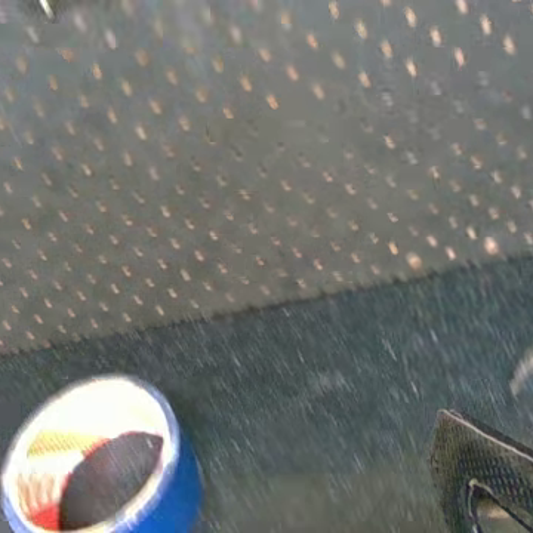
Relative to the end effector, the blue tape roll located at (x=159, y=511) falls on the left.
To line the gripper up with the blue tape roll located at (x=159, y=511) in its own frame, it must move 14 cm down.
